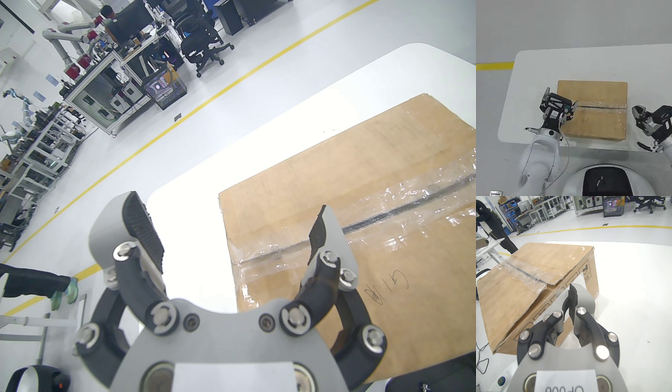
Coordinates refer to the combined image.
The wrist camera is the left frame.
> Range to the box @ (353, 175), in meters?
0.199 meters.
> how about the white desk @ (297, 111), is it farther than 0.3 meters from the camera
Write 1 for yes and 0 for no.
1
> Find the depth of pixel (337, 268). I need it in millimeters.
78 millimeters.
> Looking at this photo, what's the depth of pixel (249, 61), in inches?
83.5 inches.
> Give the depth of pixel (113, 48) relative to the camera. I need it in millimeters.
2266 millimeters.
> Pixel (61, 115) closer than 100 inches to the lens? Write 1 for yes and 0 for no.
0
